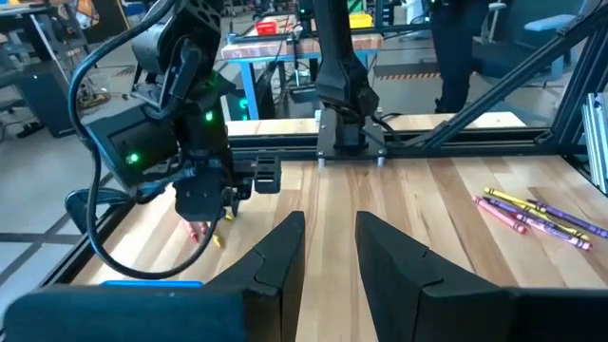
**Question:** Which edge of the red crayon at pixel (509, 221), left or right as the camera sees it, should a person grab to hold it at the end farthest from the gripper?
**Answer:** right

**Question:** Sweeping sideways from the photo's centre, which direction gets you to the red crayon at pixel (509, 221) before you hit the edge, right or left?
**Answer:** right

